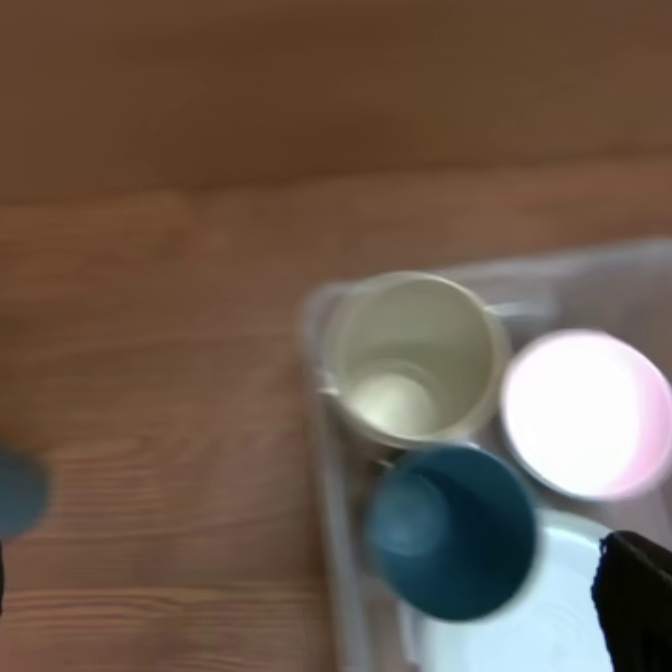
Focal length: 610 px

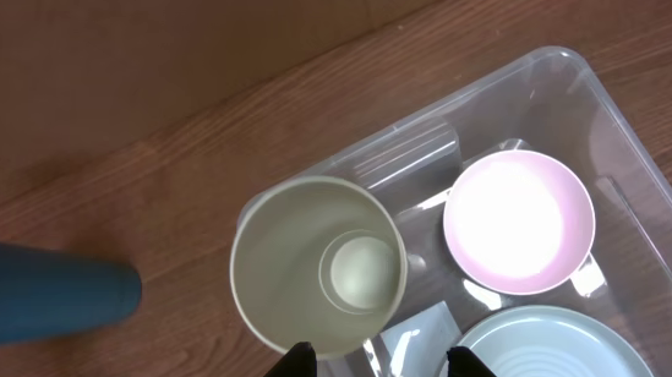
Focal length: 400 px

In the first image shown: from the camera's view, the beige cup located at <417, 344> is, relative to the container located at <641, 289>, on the left.
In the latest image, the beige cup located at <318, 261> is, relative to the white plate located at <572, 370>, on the left.
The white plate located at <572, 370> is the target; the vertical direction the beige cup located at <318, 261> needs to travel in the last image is down.
